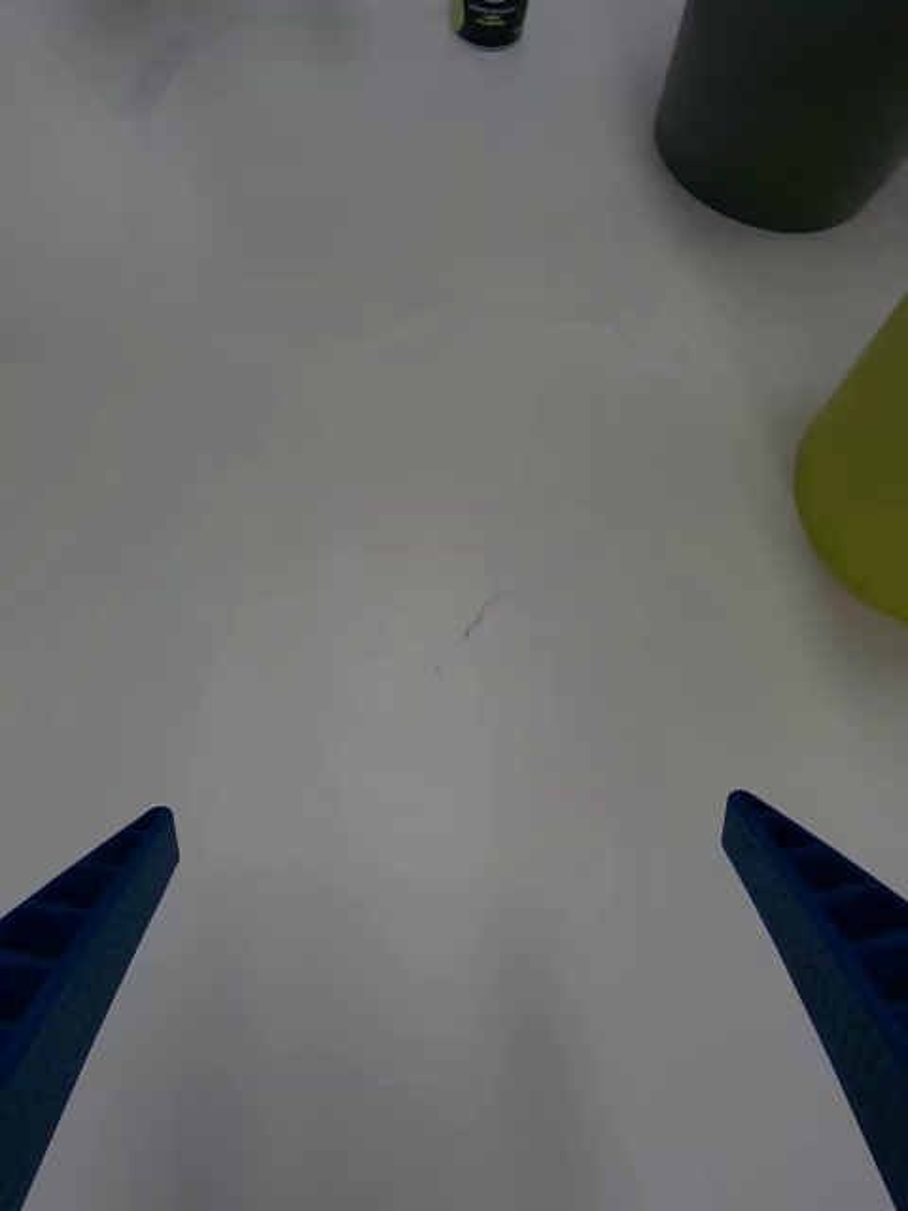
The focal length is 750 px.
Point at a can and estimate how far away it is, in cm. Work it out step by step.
Location: (490, 21)
Edge pixels: (454, 25), (523, 25)
Size in pixels = 523 - 454 = 69 px
Real size ≈ 4.8 cm
Distance = focal length × real size / size in pixels = 750 × 4.8 / 69 = 52.2 cm
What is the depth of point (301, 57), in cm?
49.6
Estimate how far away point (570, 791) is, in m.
0.331
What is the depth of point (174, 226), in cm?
42.8
